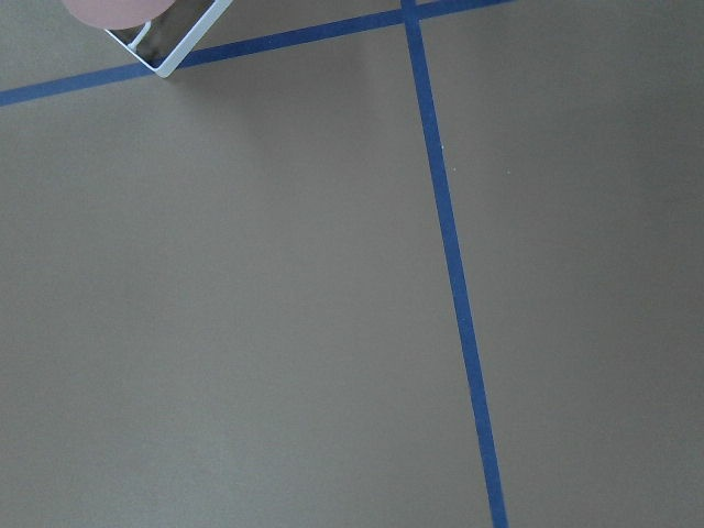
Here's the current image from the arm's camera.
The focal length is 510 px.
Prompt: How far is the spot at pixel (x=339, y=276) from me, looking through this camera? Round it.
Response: 14 inches

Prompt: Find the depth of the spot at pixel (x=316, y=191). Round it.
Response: 14 inches

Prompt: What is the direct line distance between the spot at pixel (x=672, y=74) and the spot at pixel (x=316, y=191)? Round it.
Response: 10 inches

